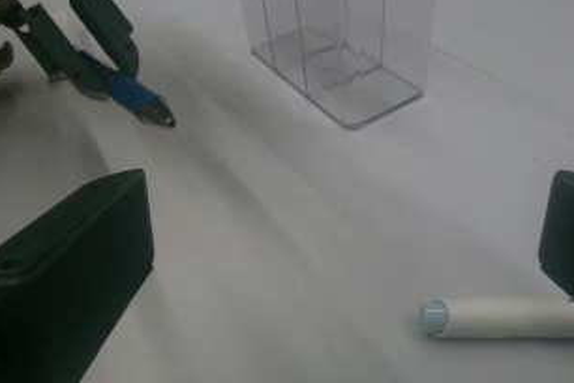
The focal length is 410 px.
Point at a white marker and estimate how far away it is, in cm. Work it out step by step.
Location: (507, 320)
Opposite edges: (514, 299), (514, 338)
Apparent size = 338 - 299 = 39 px
Physical size ~ 1.3 cm
Distance = focal length * physical size / apparent size = 410 * 1.3 / 39 = 13.7 cm
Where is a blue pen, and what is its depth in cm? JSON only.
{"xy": [132, 96], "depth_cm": 15.1}
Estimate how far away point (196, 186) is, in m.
0.209
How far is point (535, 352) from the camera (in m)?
0.135
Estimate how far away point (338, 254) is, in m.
0.171
